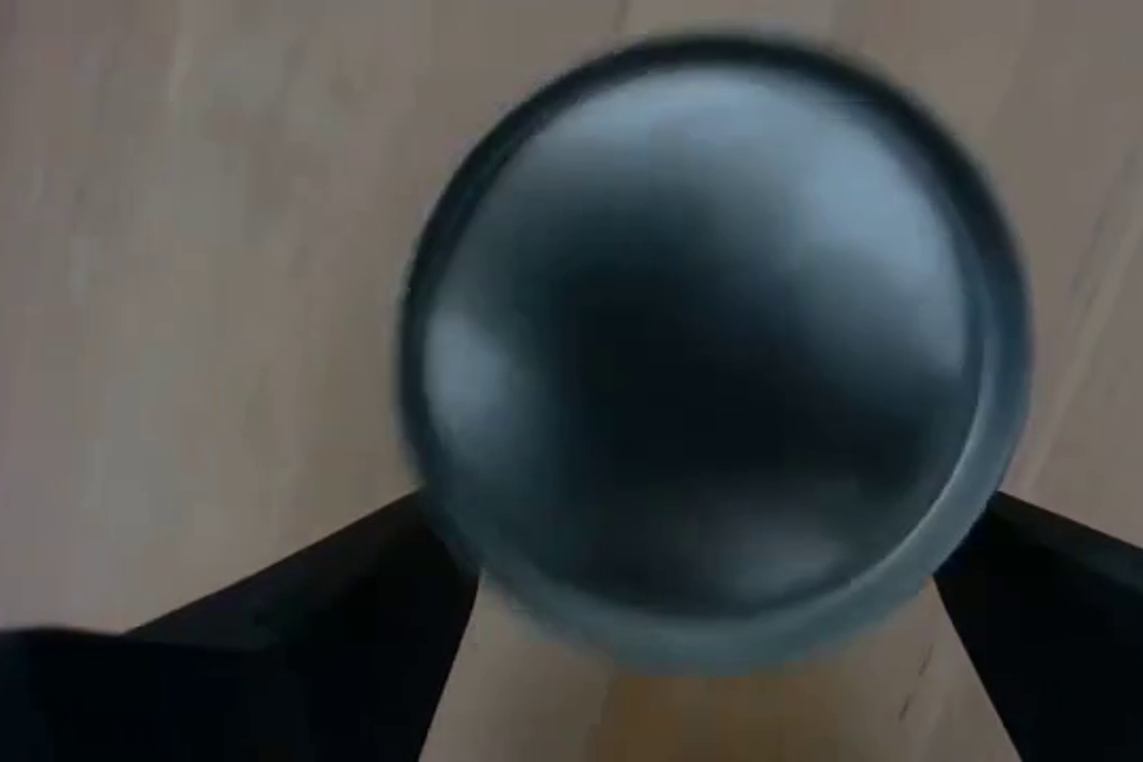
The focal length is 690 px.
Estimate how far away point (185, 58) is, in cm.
15.2
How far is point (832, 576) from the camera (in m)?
0.079
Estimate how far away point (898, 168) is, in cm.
7.3
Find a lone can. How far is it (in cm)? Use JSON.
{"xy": [710, 371], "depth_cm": 7.4}
